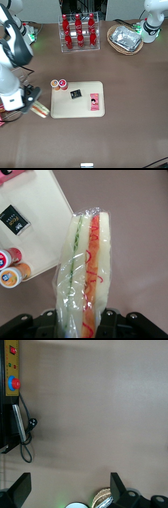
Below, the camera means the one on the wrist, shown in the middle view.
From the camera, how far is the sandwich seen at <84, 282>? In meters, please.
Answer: 0.117
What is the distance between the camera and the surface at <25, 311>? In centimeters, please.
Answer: 47.5
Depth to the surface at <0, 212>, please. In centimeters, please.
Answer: 43.3
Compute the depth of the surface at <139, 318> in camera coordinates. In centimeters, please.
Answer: 9.7
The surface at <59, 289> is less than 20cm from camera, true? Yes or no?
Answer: Yes.
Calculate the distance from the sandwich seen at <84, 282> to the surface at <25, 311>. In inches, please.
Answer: 17.5
